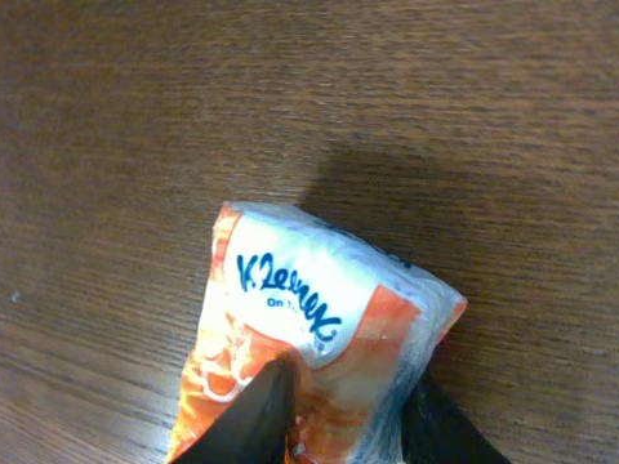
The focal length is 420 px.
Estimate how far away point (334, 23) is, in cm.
10.7
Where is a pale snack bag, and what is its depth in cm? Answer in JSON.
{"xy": [316, 300], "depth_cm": 7.9}
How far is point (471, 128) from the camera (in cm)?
9.5
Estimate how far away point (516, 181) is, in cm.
9.2
